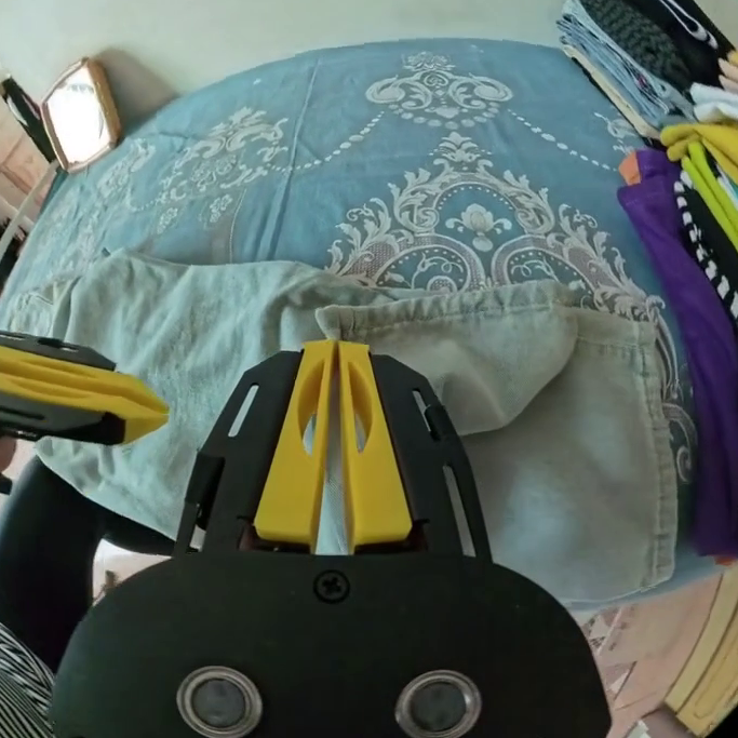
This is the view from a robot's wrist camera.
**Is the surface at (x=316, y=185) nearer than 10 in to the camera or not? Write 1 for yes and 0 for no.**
0

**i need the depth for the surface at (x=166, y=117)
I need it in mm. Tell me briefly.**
From the lens, the surface at (x=166, y=117) is about 600 mm away.

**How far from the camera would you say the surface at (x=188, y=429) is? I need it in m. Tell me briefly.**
Seen from the camera, the surface at (x=188, y=429) lies at a depth of 0.270 m.

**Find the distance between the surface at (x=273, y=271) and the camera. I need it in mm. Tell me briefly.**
The camera sees the surface at (x=273, y=271) at a depth of 279 mm.

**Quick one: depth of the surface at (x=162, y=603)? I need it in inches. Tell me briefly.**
The surface at (x=162, y=603) sits 1.4 in from the camera.

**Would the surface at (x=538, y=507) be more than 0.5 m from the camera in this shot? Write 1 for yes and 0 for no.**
0

